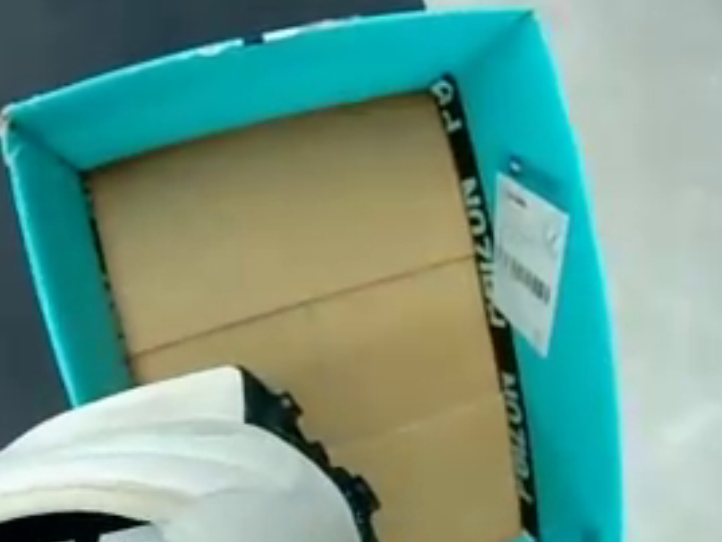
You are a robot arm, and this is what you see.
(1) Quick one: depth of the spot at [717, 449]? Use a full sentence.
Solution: From the viewpoint of this photo, the spot at [717, 449] is 62.1 inches away.
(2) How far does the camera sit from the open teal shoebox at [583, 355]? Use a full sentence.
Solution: In camera coordinates, the open teal shoebox at [583, 355] has a depth of 13.1 inches.
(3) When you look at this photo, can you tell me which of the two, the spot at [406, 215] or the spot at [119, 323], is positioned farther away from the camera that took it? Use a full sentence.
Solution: Between the spot at [406, 215] and the spot at [119, 323], the more distant from the lens is the spot at [406, 215].
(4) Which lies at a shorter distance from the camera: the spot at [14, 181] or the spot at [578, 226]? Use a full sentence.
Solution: Looking at the spot at [14, 181] and the spot at [578, 226], the camera sits closer to the spot at [14, 181].
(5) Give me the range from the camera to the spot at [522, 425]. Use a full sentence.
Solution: The camera is separated from the spot at [522, 425] by 16.8 inches.
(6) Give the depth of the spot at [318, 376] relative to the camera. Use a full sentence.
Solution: From the lens, the spot at [318, 376] is about 16.3 inches away.
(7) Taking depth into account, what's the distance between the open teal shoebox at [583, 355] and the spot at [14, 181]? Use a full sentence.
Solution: The actual distance between the open teal shoebox at [583, 355] and the spot at [14, 181] is close to 12.9 inches.
